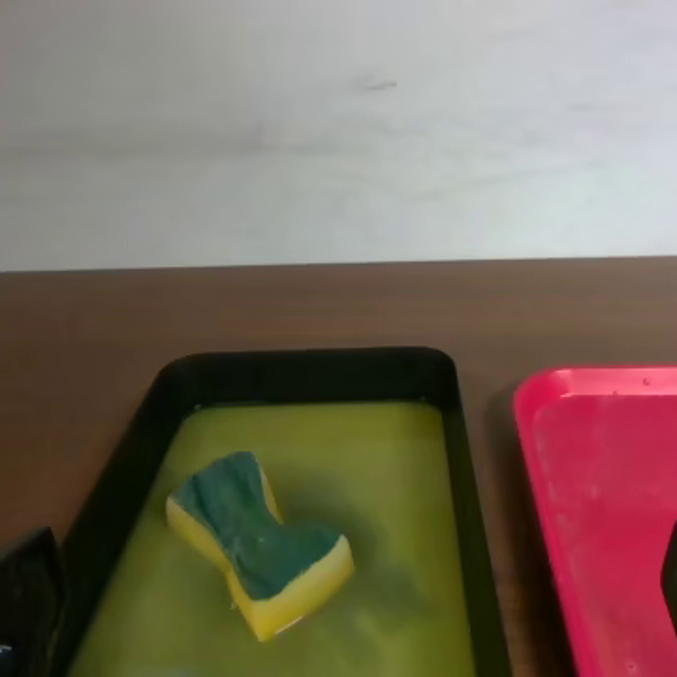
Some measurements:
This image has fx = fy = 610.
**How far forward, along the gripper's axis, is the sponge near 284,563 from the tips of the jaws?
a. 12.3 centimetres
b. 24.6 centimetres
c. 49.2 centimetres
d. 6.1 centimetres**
a

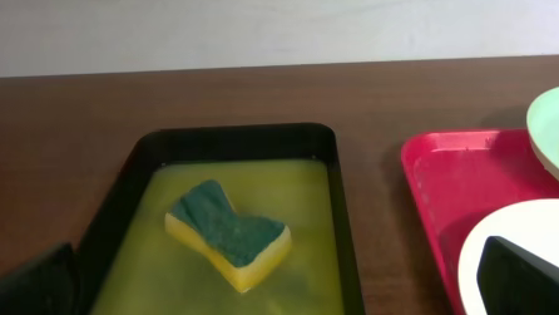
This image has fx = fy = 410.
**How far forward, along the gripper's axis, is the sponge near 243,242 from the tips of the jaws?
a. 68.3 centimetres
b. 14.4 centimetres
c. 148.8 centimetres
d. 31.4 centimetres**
b

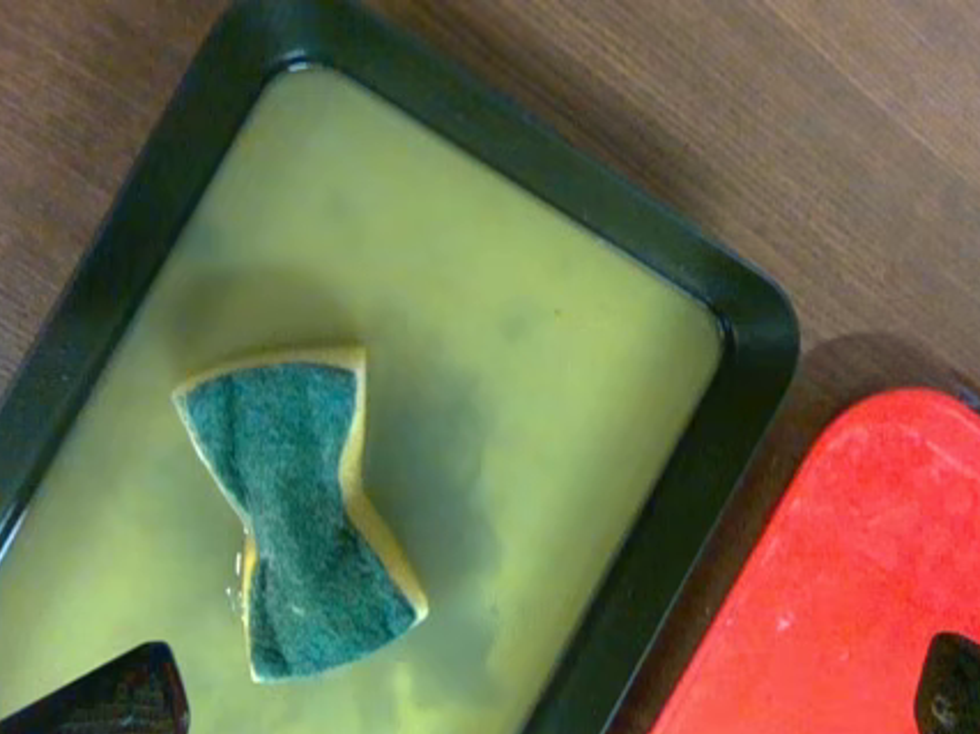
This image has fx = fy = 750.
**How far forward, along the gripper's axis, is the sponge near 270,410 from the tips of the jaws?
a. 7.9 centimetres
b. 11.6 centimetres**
b

